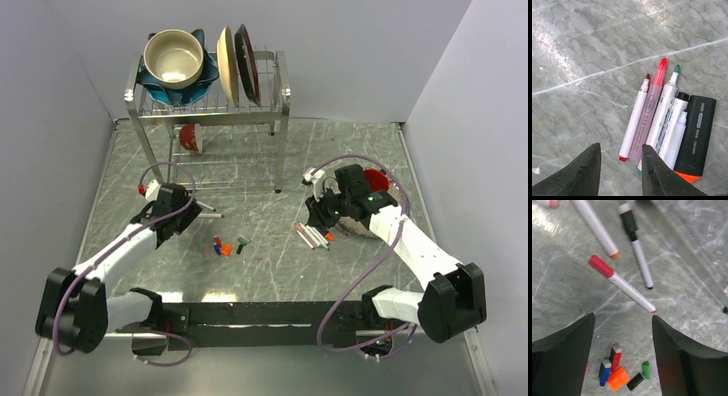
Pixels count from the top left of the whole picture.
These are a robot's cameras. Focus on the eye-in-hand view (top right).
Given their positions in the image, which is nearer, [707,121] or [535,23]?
[707,121]

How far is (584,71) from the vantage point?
10.52 inches

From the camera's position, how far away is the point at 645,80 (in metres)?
0.254

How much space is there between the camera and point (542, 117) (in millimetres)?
277

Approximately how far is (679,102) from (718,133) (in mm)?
50

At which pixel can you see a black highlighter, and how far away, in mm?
[695, 134], 243 mm

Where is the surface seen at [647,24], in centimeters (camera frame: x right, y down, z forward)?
(1.7, -6.9, 25.6)

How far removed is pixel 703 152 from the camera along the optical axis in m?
0.244

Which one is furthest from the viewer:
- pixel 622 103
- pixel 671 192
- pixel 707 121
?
pixel 622 103

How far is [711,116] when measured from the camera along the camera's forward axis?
0.798 ft

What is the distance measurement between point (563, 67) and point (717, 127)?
0.161 meters

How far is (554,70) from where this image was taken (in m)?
0.272

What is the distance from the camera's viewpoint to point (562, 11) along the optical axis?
26.6 centimetres

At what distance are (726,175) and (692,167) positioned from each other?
39 mm

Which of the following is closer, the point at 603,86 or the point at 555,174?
the point at 555,174

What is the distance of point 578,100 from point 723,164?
15.6cm

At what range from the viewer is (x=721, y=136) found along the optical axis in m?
0.254

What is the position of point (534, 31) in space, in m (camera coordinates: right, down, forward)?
(-0.095, -0.066, 0.272)
